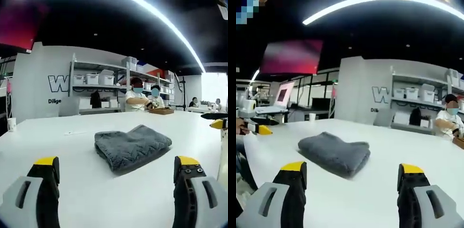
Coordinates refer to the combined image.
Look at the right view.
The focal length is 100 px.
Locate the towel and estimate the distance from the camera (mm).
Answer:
[335, 153], 304 mm

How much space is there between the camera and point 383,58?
2746 mm

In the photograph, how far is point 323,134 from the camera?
46.1 cm

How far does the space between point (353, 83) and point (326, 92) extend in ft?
5.163

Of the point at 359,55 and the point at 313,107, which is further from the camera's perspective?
the point at 313,107

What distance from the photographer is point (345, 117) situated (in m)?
3.075

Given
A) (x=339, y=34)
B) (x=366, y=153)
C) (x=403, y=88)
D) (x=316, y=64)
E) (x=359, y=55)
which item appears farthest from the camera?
(x=359, y=55)

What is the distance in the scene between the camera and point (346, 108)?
305.9 cm

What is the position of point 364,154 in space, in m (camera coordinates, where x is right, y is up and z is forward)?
(0.052, -0.139, 0.328)

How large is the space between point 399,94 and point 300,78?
4905 mm

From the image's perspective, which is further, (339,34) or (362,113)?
(362,113)

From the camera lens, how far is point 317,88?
14.226ft

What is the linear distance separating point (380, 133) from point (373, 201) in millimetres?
700

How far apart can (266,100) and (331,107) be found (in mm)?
3558

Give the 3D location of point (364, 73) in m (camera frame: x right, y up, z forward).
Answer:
(0.460, 1.296, 3.001)

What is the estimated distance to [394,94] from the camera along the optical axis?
220.1 centimetres

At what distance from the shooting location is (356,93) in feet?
9.673

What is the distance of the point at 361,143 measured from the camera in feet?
1.259
